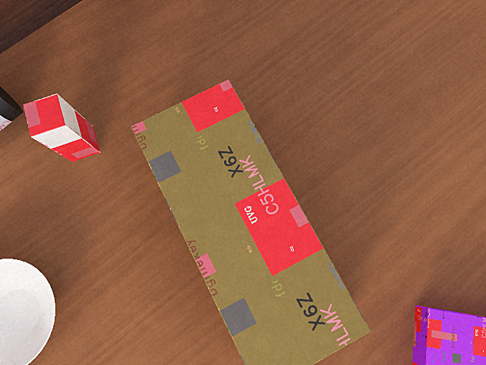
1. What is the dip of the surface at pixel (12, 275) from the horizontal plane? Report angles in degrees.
43 deg
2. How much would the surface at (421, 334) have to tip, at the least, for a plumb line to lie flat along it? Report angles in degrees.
0 deg
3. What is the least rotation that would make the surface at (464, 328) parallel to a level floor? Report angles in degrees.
0 deg
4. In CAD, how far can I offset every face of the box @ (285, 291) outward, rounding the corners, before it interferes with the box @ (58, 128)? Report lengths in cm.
6.3 centimetres
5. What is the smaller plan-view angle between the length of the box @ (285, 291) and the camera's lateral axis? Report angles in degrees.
62 deg
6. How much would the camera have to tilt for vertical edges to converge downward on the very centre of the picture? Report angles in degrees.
13 deg
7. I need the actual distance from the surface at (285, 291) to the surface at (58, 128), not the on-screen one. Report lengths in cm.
25.6 centimetres
